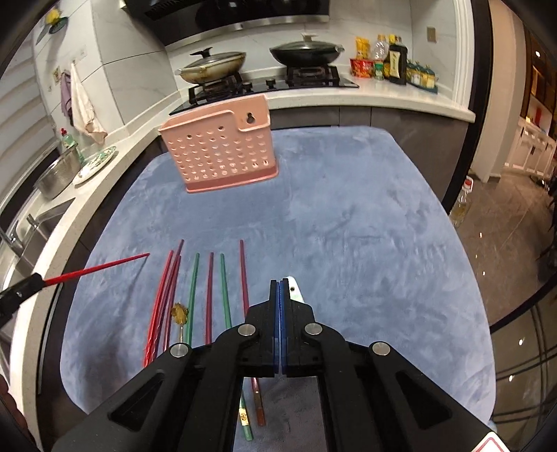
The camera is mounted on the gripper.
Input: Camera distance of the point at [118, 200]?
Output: 496 mm
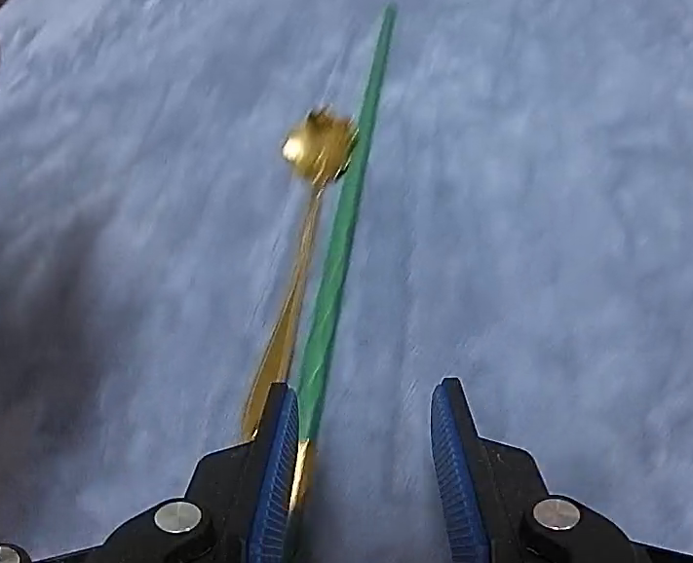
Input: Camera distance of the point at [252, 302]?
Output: 194 mm
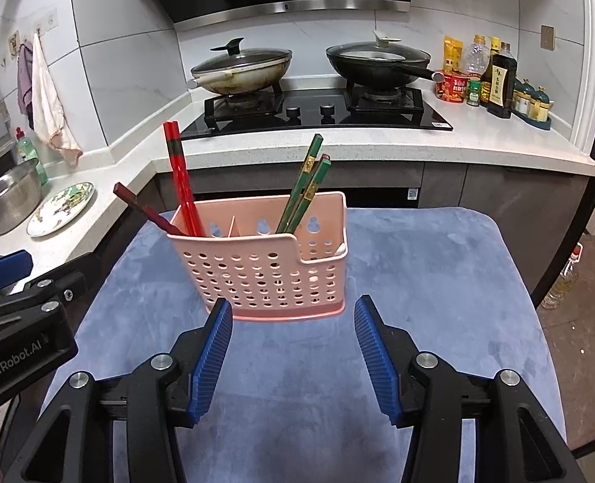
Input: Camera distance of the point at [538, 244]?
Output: 757 mm
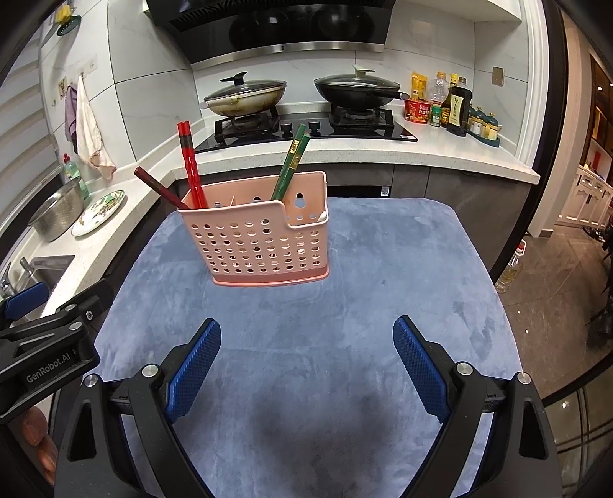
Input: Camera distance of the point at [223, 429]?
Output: 209 mm
